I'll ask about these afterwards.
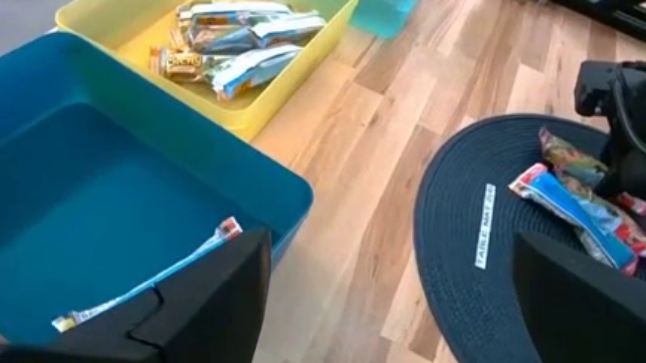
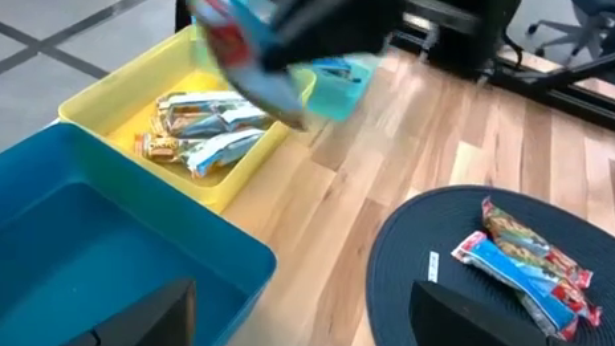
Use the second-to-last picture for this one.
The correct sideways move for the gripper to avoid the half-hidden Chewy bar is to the left.
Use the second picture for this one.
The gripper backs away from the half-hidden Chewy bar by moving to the left.
